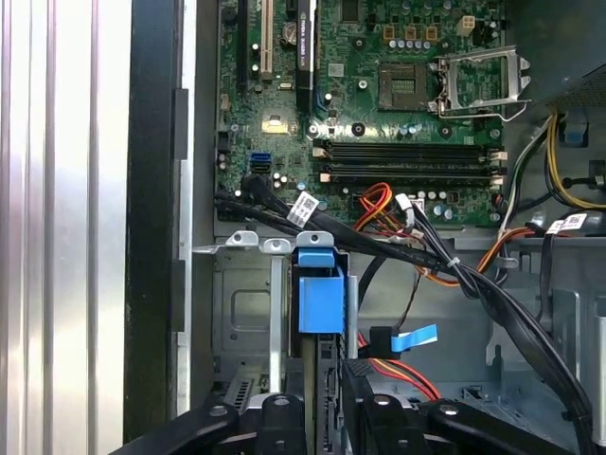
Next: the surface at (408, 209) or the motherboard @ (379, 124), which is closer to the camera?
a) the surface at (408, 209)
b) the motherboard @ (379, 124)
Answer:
a
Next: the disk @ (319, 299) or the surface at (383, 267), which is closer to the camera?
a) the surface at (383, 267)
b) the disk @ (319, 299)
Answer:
b
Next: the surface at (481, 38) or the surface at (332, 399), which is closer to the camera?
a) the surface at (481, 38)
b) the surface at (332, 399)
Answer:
b
